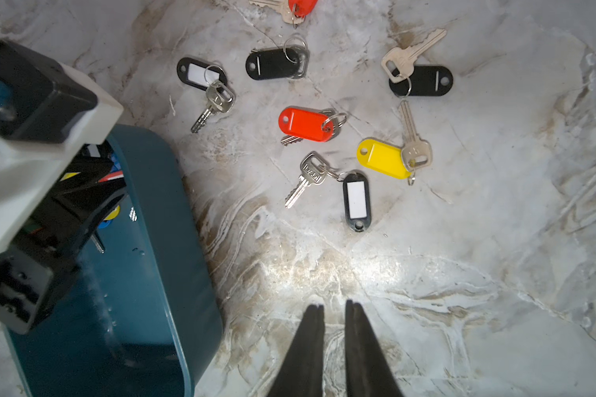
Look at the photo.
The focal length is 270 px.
The true length of the yellow-tagged key at (x=378, y=155), not its pixel size, is 41 mm.
In camera coordinates, the yellow-tagged key at (x=378, y=155) has a depth of 220 mm.
